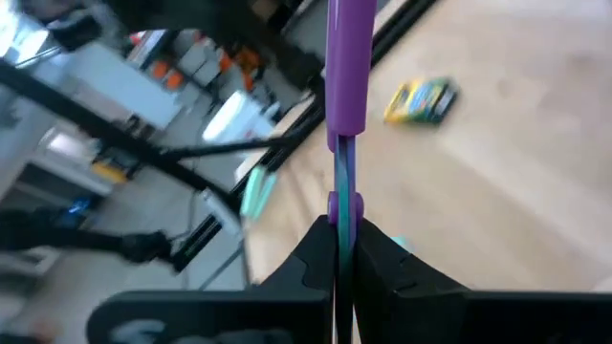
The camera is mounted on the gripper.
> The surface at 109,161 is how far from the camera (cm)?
The depth of the surface at 109,161 is 562 cm.
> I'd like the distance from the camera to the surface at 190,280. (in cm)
Relative to the camera, the surface at 190,280 sits at a depth of 263 cm.
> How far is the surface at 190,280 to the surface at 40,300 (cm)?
Between the surface at 190,280 and the surface at 40,300, the distance is 481 cm.
